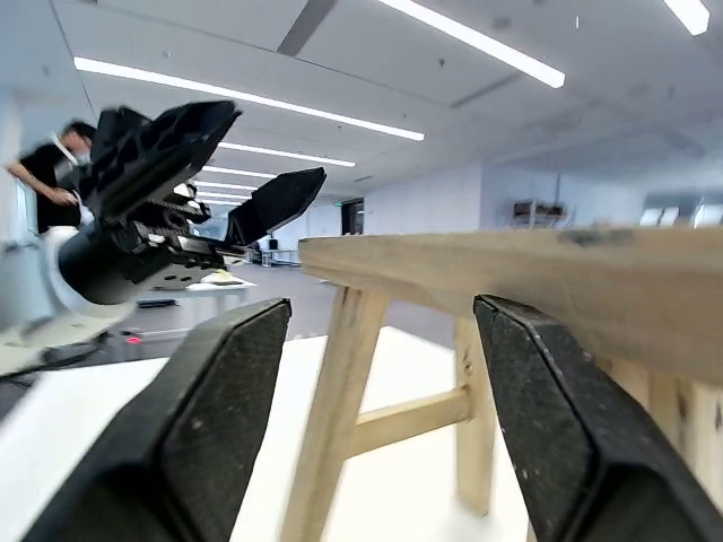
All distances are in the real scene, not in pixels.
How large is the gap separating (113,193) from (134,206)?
0.39 inches

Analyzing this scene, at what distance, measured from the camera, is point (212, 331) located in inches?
2.76

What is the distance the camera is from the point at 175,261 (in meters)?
0.21

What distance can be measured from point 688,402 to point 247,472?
0.10m

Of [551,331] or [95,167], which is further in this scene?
[95,167]

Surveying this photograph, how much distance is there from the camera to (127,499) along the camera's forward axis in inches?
1.91

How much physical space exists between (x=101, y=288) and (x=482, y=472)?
0.32m

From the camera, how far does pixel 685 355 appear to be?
6.6 centimetres

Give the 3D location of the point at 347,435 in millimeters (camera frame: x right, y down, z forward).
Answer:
(-15, 83, 192)

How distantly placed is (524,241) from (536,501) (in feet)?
0.19

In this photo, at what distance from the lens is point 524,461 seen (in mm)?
68

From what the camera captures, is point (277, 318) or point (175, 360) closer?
point (175, 360)

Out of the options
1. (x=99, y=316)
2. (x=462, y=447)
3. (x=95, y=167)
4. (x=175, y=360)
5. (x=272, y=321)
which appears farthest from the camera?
(x=462, y=447)

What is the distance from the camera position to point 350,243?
0.526 ft

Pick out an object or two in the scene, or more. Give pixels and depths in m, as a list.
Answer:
- crossbar [407,418]: 0.237 m

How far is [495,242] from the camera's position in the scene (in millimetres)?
99

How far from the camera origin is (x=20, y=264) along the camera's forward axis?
0.20m

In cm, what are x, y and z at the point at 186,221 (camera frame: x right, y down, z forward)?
(-12.6, -4.4, 22.9)
